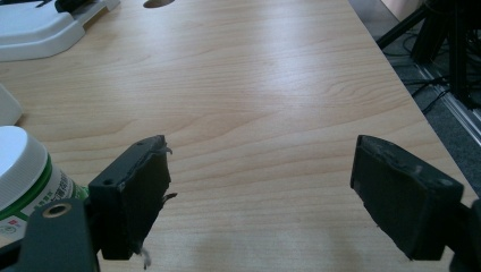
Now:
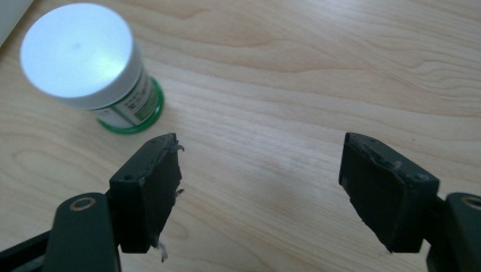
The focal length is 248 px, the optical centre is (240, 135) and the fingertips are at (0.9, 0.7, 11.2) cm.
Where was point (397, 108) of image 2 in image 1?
[327, 126]
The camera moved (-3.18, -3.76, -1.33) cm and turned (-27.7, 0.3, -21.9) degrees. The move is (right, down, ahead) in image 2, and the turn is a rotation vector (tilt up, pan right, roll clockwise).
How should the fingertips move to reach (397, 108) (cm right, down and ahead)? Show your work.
Match in image 1: (327, 126)
Lens distortion: small
Corrected for the turn = (327, 126) rotated by (27.7, -0.3, 21.9) degrees = (356, 37)
Shift in y = 37 − 108 = -71 px
Pixels from centre = 37 − 135 = -98 px
Depth = (focal length × move down − pixels from centre × move ahead) ÷ shift = (248 × (-3.76) − (-98) × (-1.33)) ÷ (-71) = (-932.48 − 130.34) ÷ (-71) = -1062.82 ÷ (-71) = 15.0 cm
Right of the camera ≈ 9.7 cm
Down from the camera ≈ -1.7 cm
Offset = (right, down, depth) − fingertips = (9.7, -1.7, 15.0) − (0.9, 0.7, 11.2) = (8.8, -2.4, 3.8) cm
Between the fingers? no
